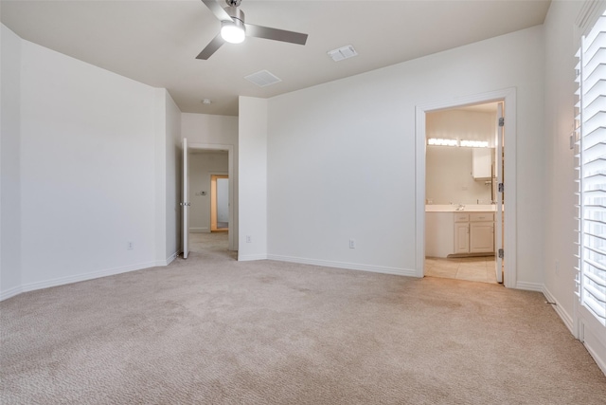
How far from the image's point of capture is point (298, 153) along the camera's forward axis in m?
4.51

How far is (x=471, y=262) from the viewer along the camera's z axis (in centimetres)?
455

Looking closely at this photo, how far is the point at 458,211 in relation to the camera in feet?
16.2

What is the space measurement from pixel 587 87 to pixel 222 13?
2.38m

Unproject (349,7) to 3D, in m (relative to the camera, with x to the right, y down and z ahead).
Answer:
(0.41, -1.70, 2.58)

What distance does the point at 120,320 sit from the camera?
2.27 m

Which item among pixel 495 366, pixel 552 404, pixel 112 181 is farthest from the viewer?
pixel 112 181

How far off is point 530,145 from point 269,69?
3058 millimetres

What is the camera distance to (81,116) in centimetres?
355

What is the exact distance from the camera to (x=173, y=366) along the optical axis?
159cm

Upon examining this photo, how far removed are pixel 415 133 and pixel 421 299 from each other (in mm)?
1940

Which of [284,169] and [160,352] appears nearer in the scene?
[160,352]

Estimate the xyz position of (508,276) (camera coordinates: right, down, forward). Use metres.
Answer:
(2.13, 0.77, 3.06)

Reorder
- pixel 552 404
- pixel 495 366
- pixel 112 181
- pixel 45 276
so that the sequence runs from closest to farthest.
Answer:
pixel 552 404 < pixel 495 366 < pixel 45 276 < pixel 112 181

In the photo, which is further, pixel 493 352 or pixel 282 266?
pixel 282 266

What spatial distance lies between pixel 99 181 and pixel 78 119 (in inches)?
29.8

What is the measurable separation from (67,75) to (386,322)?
4.27 meters

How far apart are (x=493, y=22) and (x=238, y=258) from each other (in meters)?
4.33

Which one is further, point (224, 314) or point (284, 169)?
point (284, 169)

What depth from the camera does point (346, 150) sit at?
4.08 m

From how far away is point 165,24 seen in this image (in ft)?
9.24

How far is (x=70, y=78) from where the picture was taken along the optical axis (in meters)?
3.44

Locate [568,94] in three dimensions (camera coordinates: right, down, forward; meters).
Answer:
(1.88, -0.77, 2.10)
